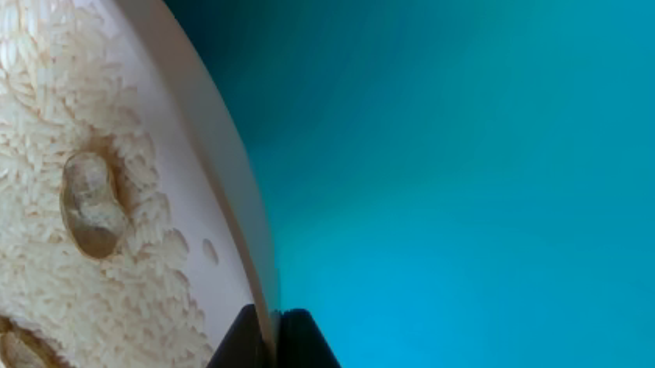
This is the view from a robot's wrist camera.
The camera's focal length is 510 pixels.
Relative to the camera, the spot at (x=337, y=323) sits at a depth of 26.3 cm.
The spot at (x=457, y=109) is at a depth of 20.8 cm.
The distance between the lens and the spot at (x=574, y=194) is 22.1 cm.
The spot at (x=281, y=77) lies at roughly 20.7 cm from the camera.
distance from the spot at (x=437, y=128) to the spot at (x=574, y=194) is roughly 6.4 cm
